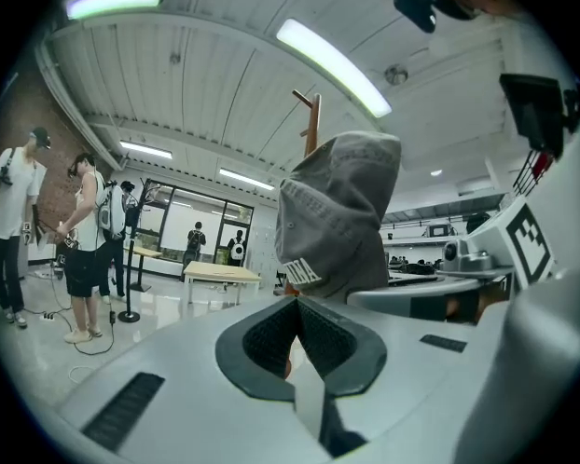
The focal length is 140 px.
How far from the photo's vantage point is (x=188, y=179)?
3.247m

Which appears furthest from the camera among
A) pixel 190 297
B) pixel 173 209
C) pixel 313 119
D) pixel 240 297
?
pixel 173 209

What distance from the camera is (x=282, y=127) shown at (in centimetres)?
166.7

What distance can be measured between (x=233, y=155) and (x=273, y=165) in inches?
30.63

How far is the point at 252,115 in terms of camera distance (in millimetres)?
1492

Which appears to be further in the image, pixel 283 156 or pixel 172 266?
pixel 172 266

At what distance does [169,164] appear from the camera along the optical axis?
2708 mm

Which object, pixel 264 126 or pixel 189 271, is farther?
pixel 264 126

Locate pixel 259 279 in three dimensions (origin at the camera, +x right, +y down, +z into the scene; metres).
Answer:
(-0.405, 0.643, 1.803)

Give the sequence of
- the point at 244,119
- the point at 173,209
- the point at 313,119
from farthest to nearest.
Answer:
1. the point at 173,209
2. the point at 244,119
3. the point at 313,119

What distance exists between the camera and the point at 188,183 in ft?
10.928

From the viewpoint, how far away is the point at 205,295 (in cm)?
254.5

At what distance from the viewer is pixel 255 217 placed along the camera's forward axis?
424.6cm

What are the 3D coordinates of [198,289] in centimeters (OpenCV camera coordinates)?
(-211.0, 132.5, 278.1)

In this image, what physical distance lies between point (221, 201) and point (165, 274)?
2620mm

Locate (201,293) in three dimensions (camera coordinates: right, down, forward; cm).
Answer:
(-188.1, 133.0, 258.8)

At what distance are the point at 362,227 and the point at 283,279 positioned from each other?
4.414m

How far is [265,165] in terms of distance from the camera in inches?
99.63

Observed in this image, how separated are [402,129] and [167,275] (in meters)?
5.614

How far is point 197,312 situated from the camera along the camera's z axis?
5.909 feet

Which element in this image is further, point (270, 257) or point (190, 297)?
point (270, 257)

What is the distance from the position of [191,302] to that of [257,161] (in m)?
2.864

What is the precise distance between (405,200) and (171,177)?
6.733m
